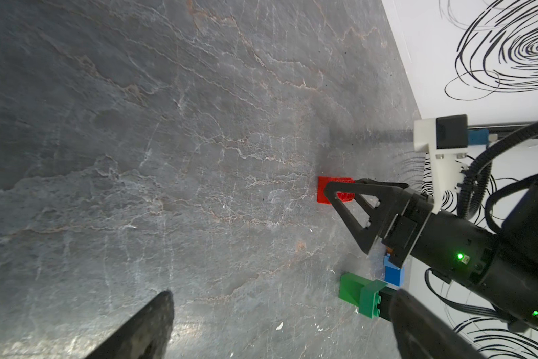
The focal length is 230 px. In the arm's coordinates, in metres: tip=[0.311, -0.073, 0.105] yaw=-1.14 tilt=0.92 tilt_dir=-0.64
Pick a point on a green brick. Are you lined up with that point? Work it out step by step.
Green brick: at (359, 293)
Where the gripper would land if lowered straight down: (175, 241)
Error right in the image ≈ 0.247 m
Error up in the image ≈ -0.136 m
Image right, in the arm's axes = (cos(yaw), sin(yaw)) = (cos(-1.14), sin(-1.14)) = (0.418, -0.909)
Image up, in the arm's axes = (-sin(yaw), cos(yaw)) = (0.909, 0.418)
Move = error right · image right + error up · image up = 0.247 · (0.418, -0.909) + (-0.136) · (0.909, 0.418) = (-0.020, -0.281) m
Target = tip + move = (0.311, -0.073) + (-0.020, -0.281) = (0.291, -0.354) m
Distance to move = √((-0.020)² + (-0.281)²) = 0.282 m
Lined up (within 0.02 m)? 0.282 ≥ 0.02, so no
